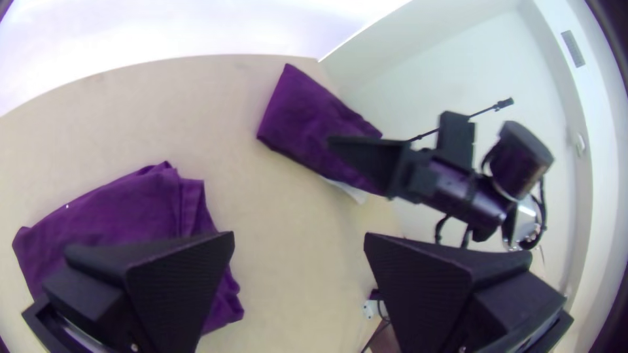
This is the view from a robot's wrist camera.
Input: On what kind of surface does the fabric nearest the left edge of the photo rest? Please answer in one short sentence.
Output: The fabric rests on a beige, flat surface.
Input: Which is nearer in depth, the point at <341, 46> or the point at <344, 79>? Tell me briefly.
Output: the point at <341, 46>
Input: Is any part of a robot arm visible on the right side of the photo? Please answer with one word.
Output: Yes
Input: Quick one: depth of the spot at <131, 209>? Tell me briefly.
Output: 21 centimetres from the camera.
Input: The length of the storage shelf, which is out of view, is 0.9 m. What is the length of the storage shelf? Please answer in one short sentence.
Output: The storage shelf is 0.9 m long.
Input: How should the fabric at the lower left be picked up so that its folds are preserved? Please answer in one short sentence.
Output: It should be supported from beneath and lifted gently so that the layers stay together.
